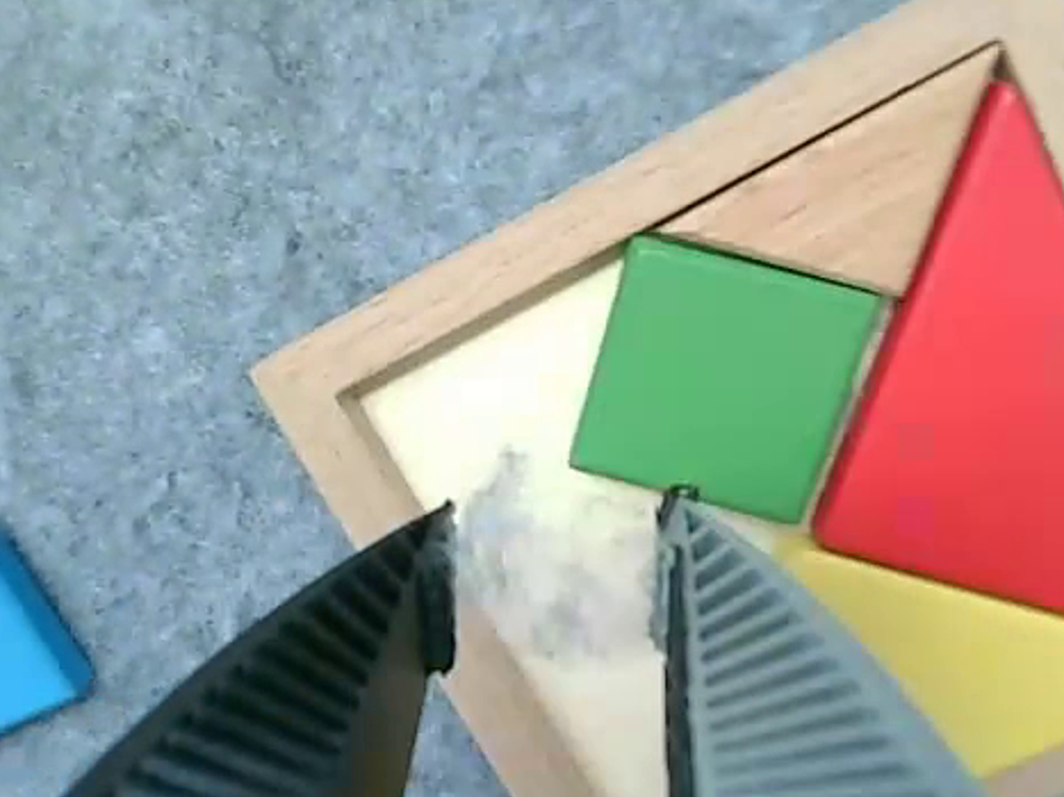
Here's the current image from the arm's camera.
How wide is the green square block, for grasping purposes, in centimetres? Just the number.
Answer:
3.5
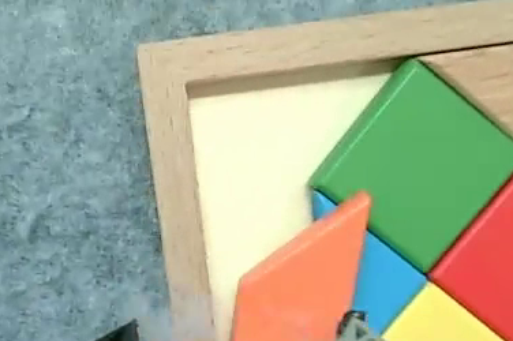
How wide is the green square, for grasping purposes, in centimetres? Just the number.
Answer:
3.5
